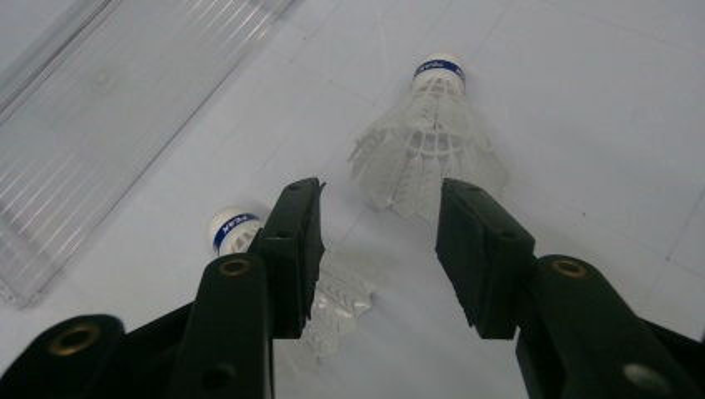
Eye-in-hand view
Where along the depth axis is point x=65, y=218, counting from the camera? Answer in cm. approx. 20.6 cm
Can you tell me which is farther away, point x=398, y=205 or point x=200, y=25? point x=200, y=25
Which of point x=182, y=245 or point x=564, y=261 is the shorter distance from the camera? point x=564, y=261
